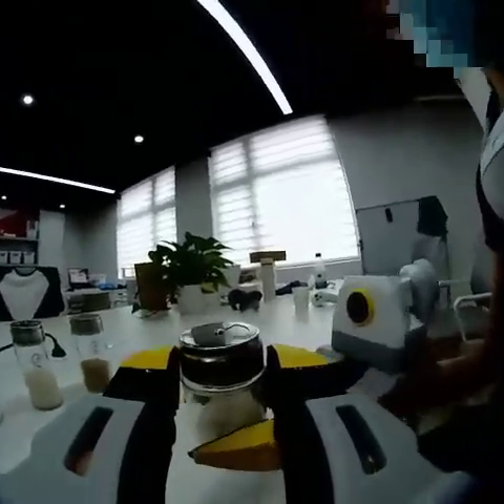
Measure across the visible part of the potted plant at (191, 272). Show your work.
True size ≈ 29.5 cm
Edges: (164, 285), (223, 258)
Size in the image = √((223 − 164)² + (285 − 258)²) = 65 px
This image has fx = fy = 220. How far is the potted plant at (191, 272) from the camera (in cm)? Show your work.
Depth = focal length × true size ÷ size in the image = 220 × 29.5 ÷ 65 = 99.8 cm
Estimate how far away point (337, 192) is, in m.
2.102
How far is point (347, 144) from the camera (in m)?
1.954
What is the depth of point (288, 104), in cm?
190.8
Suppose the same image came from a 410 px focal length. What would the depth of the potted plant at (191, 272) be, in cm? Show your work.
Depth = focal length × true size ÷ size in the image = 410 × 29.5 ÷ 65 = 186.1 cm
